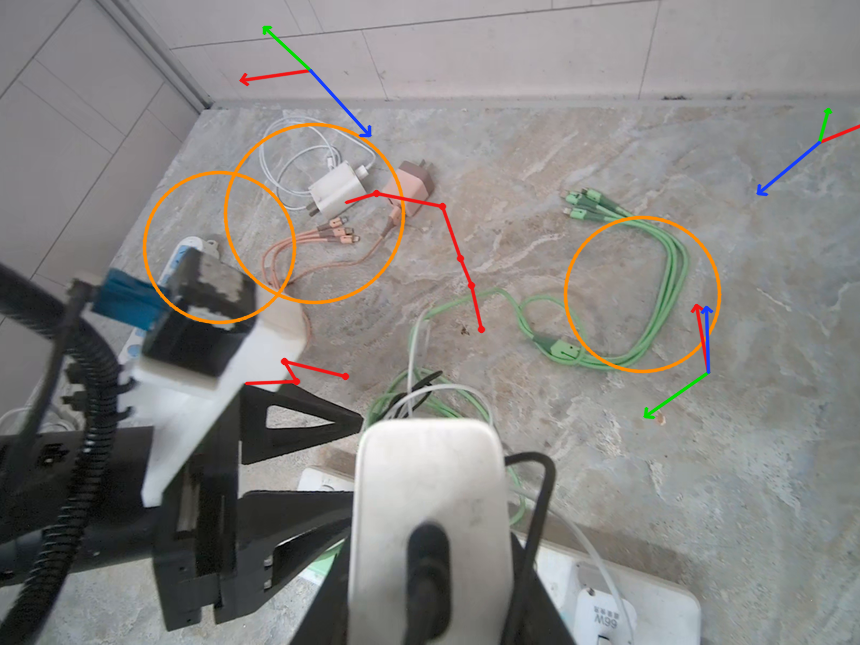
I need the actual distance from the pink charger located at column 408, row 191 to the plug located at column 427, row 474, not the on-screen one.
They're about 37.8 centimetres apart.
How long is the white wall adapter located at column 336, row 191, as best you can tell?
About 7.9 centimetres, I think.
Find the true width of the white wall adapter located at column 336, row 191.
I'd put it at 4.9 centimetres.
